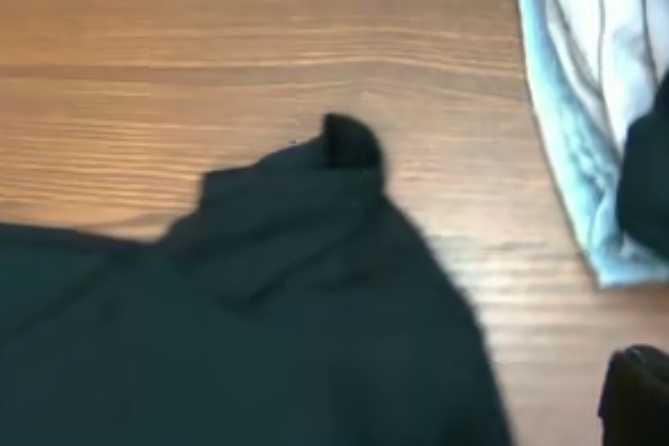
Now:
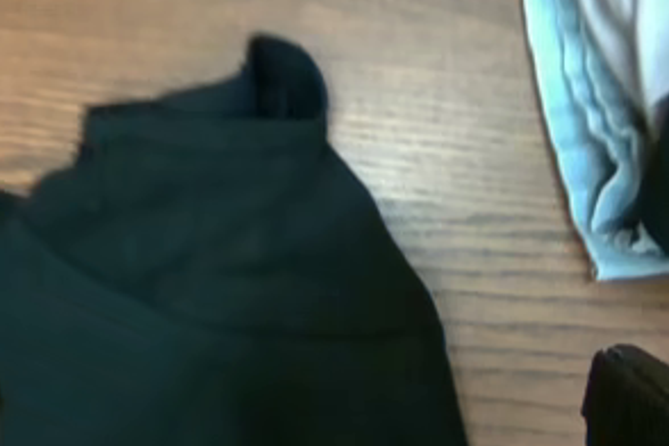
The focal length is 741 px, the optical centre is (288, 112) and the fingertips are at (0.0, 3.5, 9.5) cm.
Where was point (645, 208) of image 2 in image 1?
[621, 216]
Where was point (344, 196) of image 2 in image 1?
[401, 231]
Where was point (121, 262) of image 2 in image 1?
[234, 287]
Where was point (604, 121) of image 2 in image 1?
[593, 163]
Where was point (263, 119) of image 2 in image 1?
[335, 169]
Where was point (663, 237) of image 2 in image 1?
[635, 232]
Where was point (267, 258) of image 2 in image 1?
[343, 277]
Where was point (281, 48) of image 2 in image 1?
[346, 122]
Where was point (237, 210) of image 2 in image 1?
[319, 243]
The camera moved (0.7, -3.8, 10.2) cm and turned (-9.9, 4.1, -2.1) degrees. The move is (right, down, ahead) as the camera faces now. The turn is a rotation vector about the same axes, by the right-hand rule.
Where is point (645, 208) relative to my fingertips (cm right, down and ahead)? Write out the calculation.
Same point in image 1: (621, 216)
Lens distortion: small
With the camera's turn undone = (621, 216) rotated by (9.9, -4.1, 2.1) degrees = (555, 97)
Disparity in y = 97 - 208 = -111 px
Pixels from centre = 97 - 112 = -15 px
Depth = (focal length * move down - pixels from centre * move ahead) / disparity = (741 * (-3.8) - (-15) * 10.2) / (-111) = (-2815.8 - (-153)) / (-111) = -2662.8 / (-111) = 24.0 cm
Right of the camera = (x - centre x) * depth / focal length = (645 - 288) * 24.0 / 741 = 11.6 cm
Down from the camera = (y - centre y) * depth / focal length = (208 - 112) * 24.0 / 741 = 3.1 cm
Offset = (right, down, depth) - fingertips = (11.6, 3.1, 24.0) - (0.0, 3.5, 9.5) = (11.6, -0.4, 14.5) cm
Is that point where the fingertips would close? no
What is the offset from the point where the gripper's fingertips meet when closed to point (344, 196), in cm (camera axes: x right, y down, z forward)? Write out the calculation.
Same point in image 1: (401, 231)
Lens distortion: small
With the camera's turn undone = (401, 231) rotated by (9.9, -4.1, 2.1) degrees = (344, 104)
Disparity in y = 104 - 196 = -92 px
Pixels from centre = 104 - 112 = -8 px
Depth = (focal length * move down - pixels from centre * move ahead) / disparity = (741 * (-3.8) - (-8) * 10.2) / (-92) = (-2815.8 - (-81.6)) / (-92) = -2734.2 / (-92) = 29.7 cm
Right of the camera = (x - centre x) * depth / focal length = (344 - 288) * 29.7 / 741 = 2.2 cm
Down from the camera = (y - centre y) * depth / focal length = (196 - 112) * 29.7 / 741 = 3.4 cm
Offset = (right, down, depth) - fingertips = (2.2, 3.4, 29.7) - (0.0, 3.5, 9.5) = (2.2, -0.1, 20.2) cm
Is that point where the fingertips would close? no
